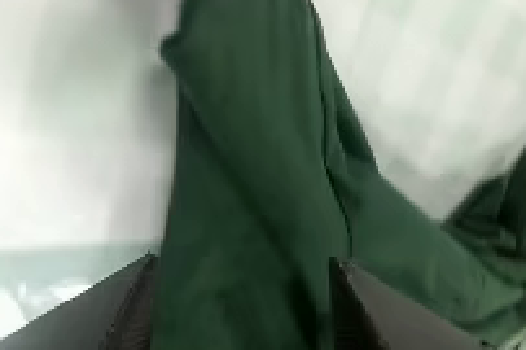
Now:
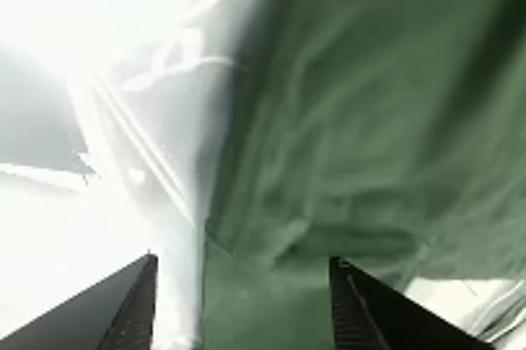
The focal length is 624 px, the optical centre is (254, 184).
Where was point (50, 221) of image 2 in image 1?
out of view
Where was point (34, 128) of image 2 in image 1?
out of view
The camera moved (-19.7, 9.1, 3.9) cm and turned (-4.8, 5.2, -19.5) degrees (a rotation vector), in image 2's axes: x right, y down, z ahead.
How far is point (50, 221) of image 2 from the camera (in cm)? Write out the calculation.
Same point in image 1: out of view, so can't triangulate
Estimated depth ≈ 17.9 cm
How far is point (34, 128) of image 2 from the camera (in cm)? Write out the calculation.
Same point in image 1: out of view, so can't triangulate
Estimated depth ≈ 15.2 cm
